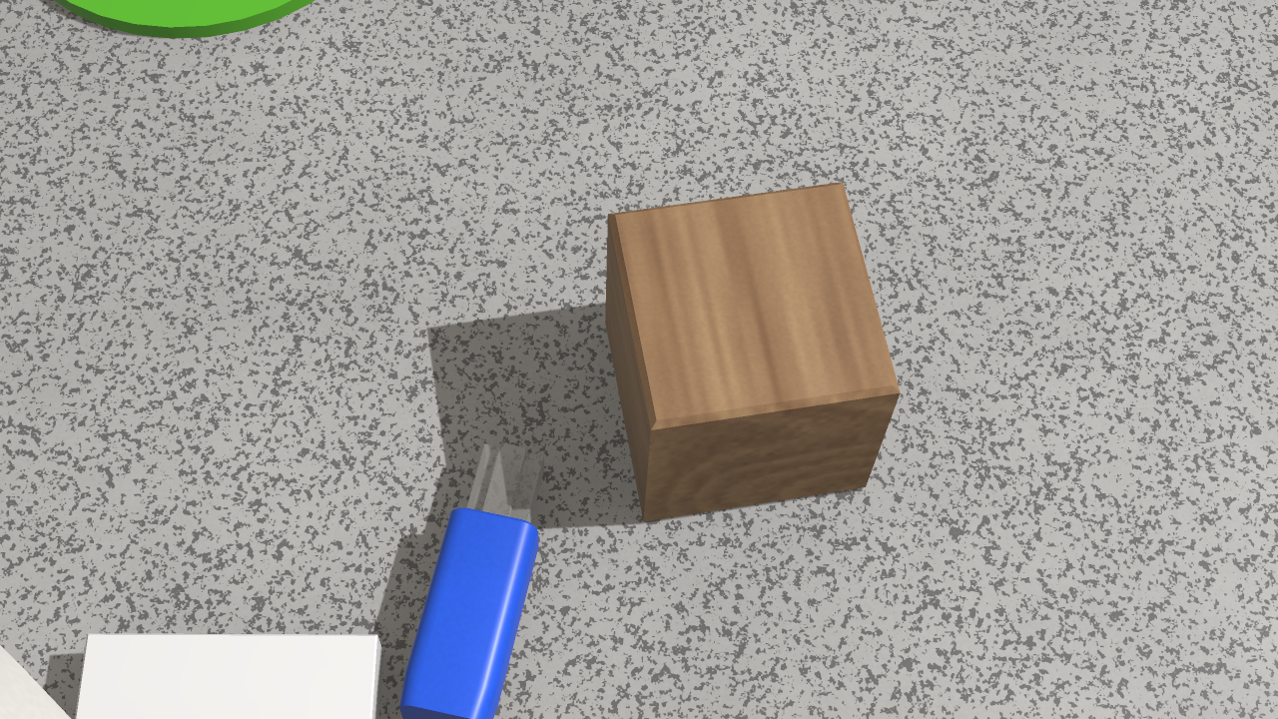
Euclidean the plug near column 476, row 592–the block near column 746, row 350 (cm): 7
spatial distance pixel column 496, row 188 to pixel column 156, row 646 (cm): 12
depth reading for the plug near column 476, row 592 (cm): 32
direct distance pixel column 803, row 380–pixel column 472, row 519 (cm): 7
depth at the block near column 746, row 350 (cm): 31
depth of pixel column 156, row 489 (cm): 34
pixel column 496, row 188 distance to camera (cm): 37
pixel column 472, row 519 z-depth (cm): 32
